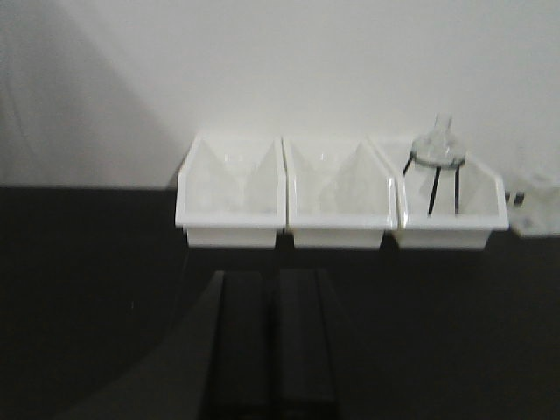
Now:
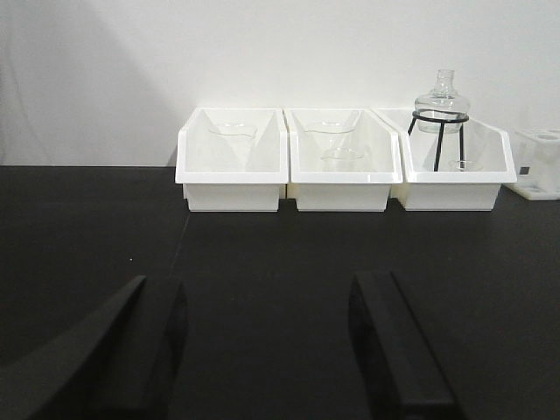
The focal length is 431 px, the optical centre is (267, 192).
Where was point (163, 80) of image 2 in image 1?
[163, 106]
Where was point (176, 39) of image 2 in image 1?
[177, 67]
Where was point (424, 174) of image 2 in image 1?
[418, 219]
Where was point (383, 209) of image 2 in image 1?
[378, 247]
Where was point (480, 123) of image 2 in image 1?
[476, 164]
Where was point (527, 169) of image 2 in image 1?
[521, 198]
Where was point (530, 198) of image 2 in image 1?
[522, 236]
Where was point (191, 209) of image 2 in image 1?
[190, 245]
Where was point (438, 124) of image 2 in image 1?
[434, 169]
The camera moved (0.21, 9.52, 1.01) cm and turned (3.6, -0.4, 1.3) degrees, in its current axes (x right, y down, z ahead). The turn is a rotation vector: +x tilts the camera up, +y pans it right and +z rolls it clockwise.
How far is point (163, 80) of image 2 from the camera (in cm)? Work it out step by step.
Same point in image 1: (163, 106)
Lens distortion: small
Corrected for the turn = (163, 106) rotated by (-3.6, 0.4, -1.3) degrees = (166, 136)
Parallax in y = 136 - 80 = 56 px
Pixels from centre = 136 - 192 = -56 px
Depth = (focal length · move down - pixels from centre · move ahead) / parallax = (431 · 9.52 - (-56) · 1.01) / 56 = (4103.12 - (-56.56)) / 56 = 4159.68 / 56 = 74.3 cm
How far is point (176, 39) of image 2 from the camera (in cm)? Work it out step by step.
Same point in image 1: (177, 67)
Lens distortion: small
Corrected for the turn = (177, 67) rotated by (-3.6, 0.4, -1.3) degrees = (179, 98)
Parallax in y = 98 - 39 = 59 px
Pixels from centre = 98 - 192 = -94 px
Depth = (focal length · move down - pixels from centre · move ahead) / parallax = (431 · 9.52 - (-94) · 1.01) / 59 = (4103.12 - (-94.94)) / 59 = 4198.06 / 59 = 71.2 cm
